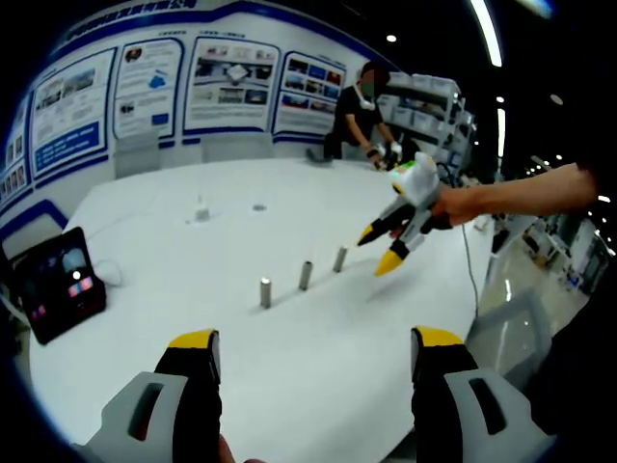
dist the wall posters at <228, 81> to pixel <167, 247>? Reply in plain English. About 197.9 centimeters.
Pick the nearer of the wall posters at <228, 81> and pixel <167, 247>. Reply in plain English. Pixel <167, 247>, by the look of it.
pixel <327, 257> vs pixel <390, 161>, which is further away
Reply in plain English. Pixel <390, 161> is the farther one.
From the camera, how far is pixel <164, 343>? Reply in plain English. Approximately 19.8 centimeters.
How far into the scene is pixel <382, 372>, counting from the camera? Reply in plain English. Estimated at 22.8 centimeters.
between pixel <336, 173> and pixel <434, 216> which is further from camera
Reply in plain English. It would be pixel <336, 173>.
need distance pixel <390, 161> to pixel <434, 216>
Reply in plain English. Estimated: 138.4 centimeters.
